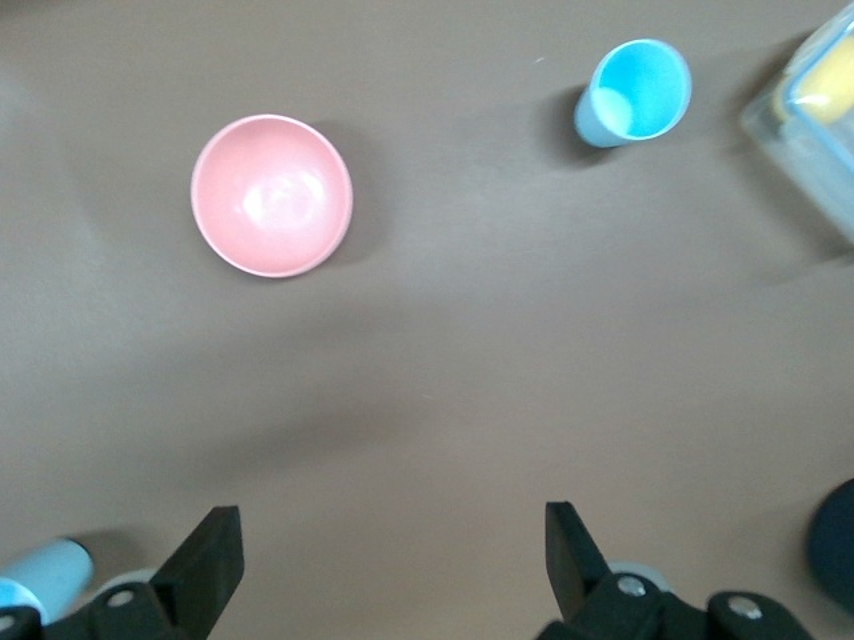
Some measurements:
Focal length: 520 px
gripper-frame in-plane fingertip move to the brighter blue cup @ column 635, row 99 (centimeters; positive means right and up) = 20, 23
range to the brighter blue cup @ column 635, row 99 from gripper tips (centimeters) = 45
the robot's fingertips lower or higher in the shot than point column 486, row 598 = higher
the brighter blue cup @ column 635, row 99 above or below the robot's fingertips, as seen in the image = above
